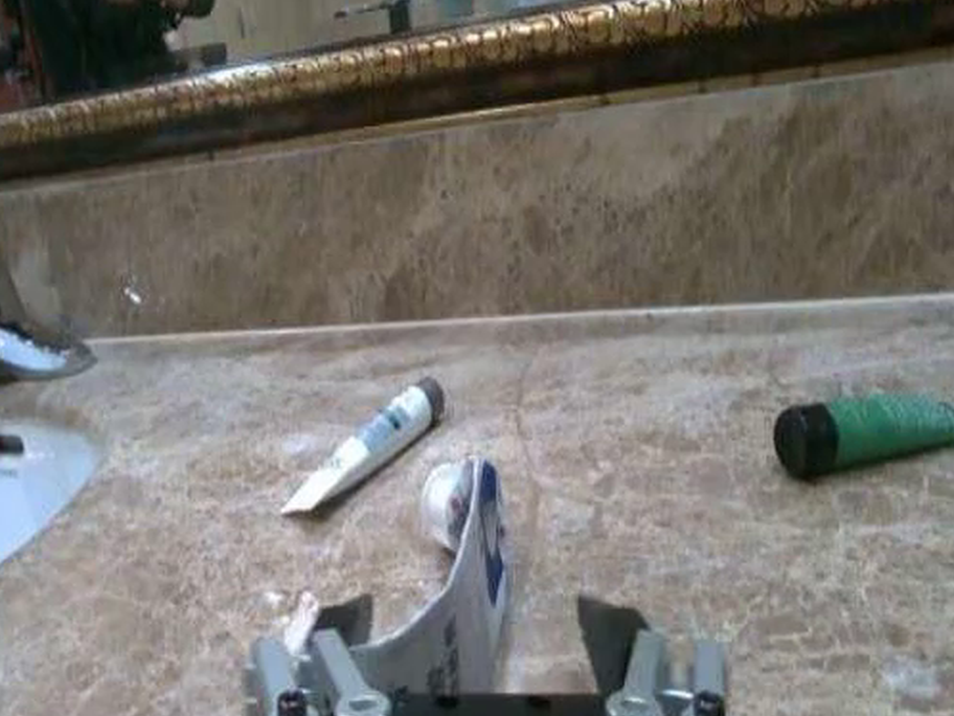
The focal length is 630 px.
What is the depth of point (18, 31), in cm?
138.9
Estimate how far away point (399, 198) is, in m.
0.534
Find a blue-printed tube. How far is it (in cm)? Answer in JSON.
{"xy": [476, 537], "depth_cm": 22.5}
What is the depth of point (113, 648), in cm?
27.0
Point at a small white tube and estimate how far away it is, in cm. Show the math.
Pixel: (364, 447)
Edges: (295, 514), (440, 389)
Size in the image = √((440 - 295)² + (514 - 389)²) = 191 px
Physical size ≈ 10.9 cm
Depth = focal length × physical size / size in the image = 630 × 10.9 / 191 = 36.0 cm
